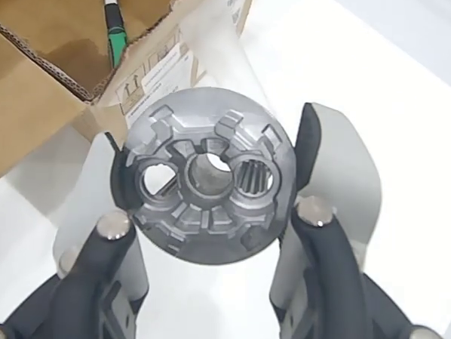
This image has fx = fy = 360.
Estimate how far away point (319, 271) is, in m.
0.073
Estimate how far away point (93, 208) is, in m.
0.094
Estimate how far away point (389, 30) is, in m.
1.325
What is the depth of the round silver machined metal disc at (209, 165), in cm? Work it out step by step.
Real span ≈ 5.4 cm
Edge pixels: (209, 87), (209, 263)
Apparent span = 263 - 87 = 176 px
Depth = focal length · real span / apparent span = 360 · 5.4 / 176 = 11.0 cm
